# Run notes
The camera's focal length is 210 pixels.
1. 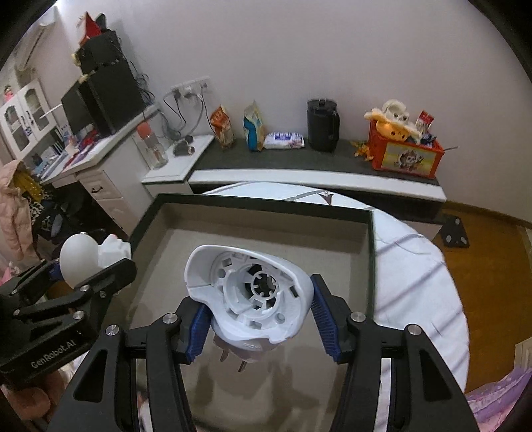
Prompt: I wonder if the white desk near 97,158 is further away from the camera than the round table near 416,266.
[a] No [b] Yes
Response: [b]

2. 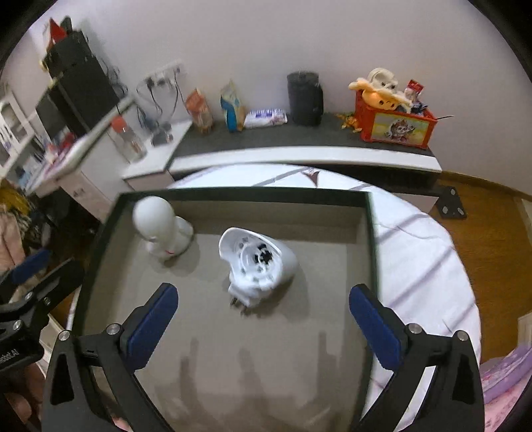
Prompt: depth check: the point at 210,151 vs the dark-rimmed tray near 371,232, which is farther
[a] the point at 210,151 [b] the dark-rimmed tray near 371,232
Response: [a]

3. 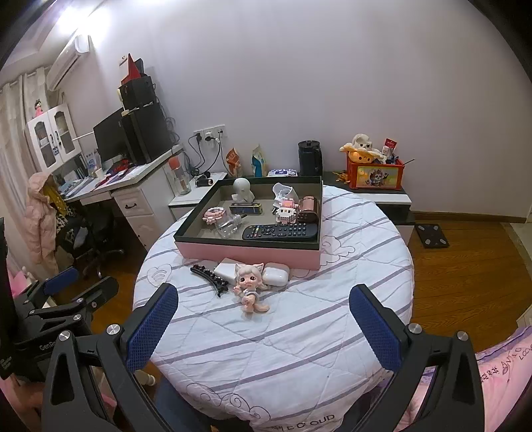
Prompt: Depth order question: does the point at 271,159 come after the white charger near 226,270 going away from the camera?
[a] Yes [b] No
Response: [a]

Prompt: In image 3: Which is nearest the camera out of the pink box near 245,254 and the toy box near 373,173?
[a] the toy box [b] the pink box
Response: [b]

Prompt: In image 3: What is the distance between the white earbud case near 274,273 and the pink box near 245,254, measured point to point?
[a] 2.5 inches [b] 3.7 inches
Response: [a]

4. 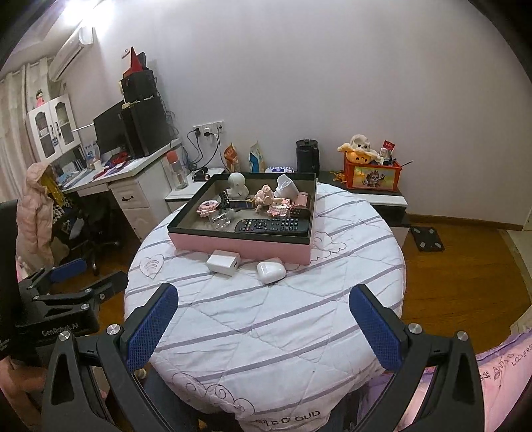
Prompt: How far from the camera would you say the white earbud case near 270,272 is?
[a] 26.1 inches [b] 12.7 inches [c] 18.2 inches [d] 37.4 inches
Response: [b]

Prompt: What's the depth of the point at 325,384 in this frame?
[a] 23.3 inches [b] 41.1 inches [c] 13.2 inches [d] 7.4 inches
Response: [d]

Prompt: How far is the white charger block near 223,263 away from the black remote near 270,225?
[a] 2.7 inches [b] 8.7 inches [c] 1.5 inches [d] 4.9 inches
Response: [d]

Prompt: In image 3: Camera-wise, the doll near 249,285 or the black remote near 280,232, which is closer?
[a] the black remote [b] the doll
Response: [b]

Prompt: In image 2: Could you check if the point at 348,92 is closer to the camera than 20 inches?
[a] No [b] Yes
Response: [a]

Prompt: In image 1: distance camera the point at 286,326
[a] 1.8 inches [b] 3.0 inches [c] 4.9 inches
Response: [b]

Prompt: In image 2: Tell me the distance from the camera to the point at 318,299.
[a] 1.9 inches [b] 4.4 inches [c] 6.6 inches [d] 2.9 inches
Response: [c]

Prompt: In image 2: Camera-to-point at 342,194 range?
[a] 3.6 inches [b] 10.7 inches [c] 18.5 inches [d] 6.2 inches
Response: [d]

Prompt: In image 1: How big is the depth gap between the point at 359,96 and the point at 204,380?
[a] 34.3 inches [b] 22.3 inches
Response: [b]

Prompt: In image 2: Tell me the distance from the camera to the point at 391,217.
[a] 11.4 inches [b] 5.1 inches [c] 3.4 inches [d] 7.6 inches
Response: [d]

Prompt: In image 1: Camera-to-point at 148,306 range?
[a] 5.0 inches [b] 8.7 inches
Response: [b]

